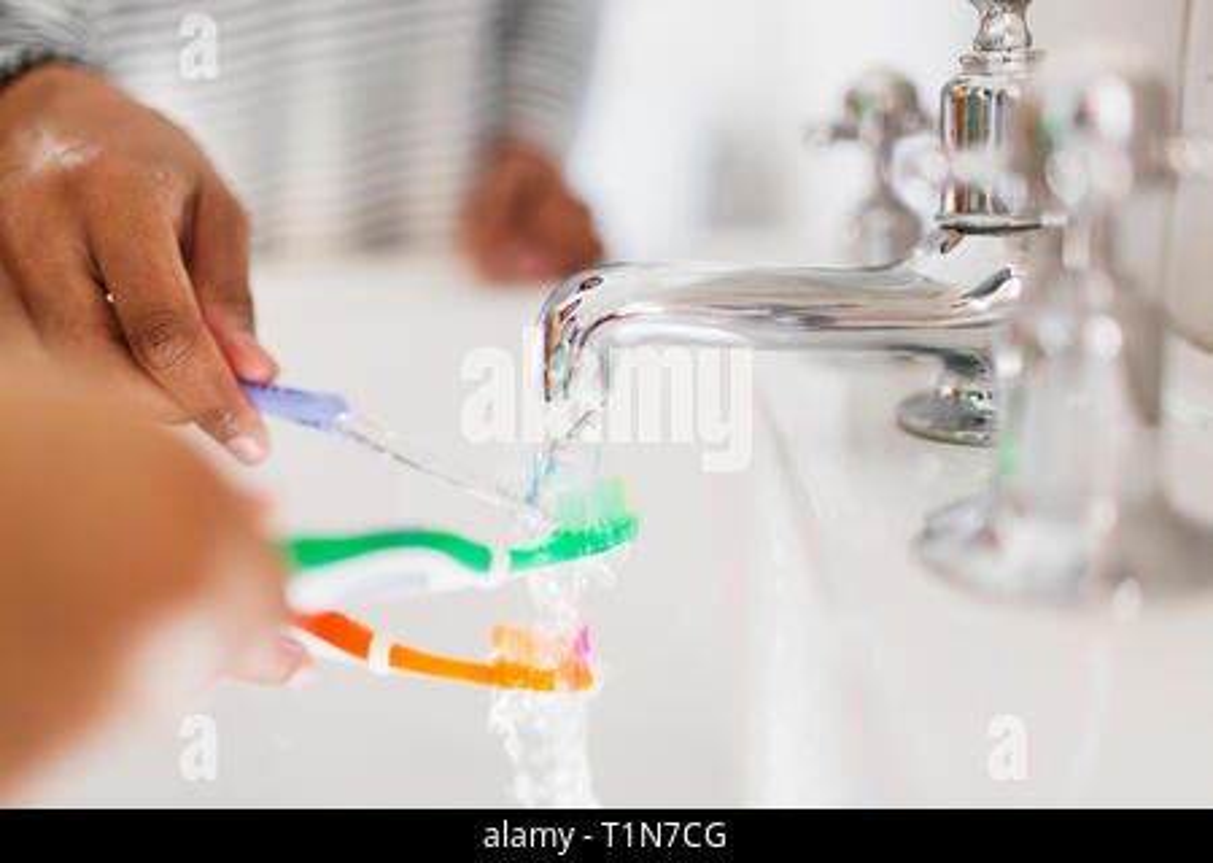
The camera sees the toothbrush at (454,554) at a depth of 51 centimeters.
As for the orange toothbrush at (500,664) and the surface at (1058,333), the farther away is the orange toothbrush at (500,664).
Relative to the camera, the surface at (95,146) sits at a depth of 65 centimeters.
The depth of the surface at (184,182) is 66 centimeters.
